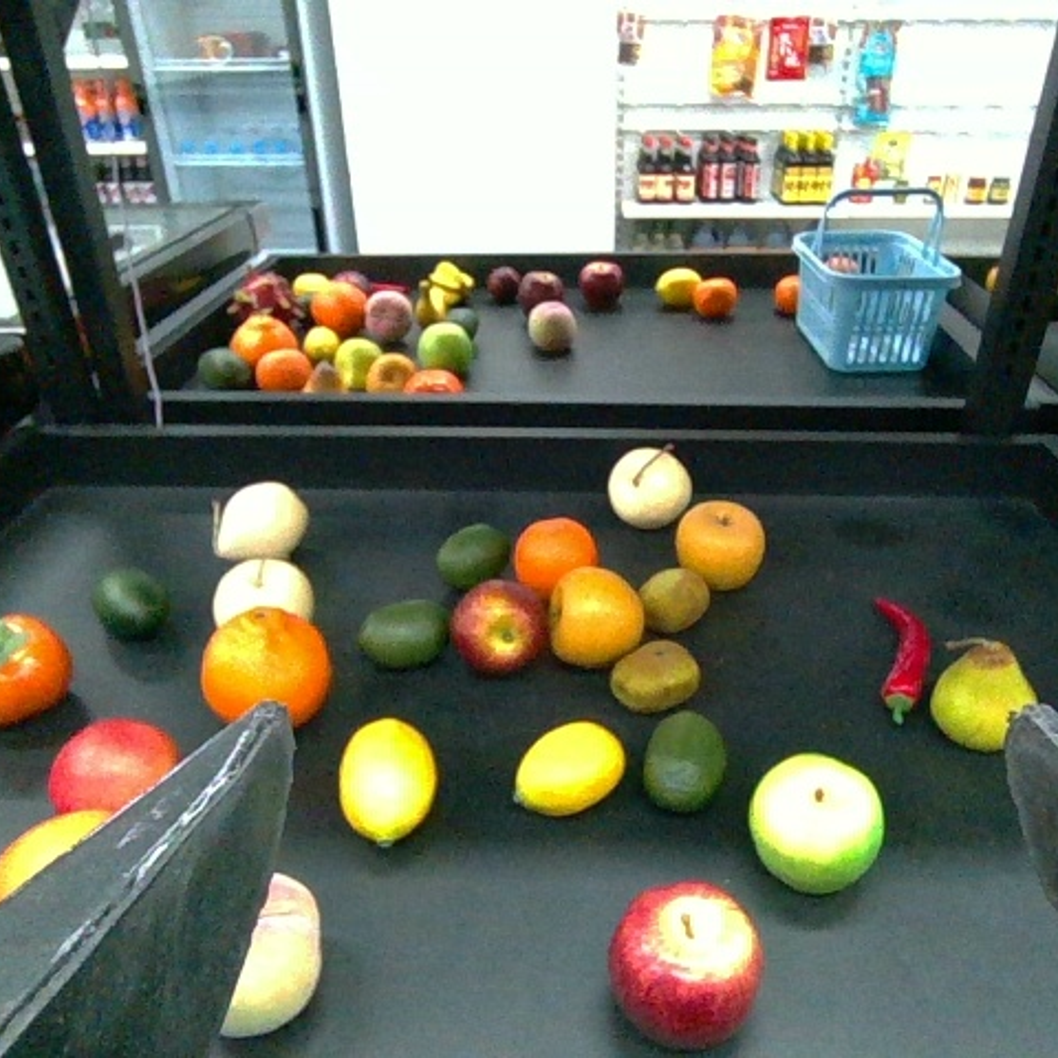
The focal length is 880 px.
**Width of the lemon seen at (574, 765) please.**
I'd put it at 80mm.

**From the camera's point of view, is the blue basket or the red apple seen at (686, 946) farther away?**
The blue basket is farther.

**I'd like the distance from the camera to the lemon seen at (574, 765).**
The depth is 598mm.

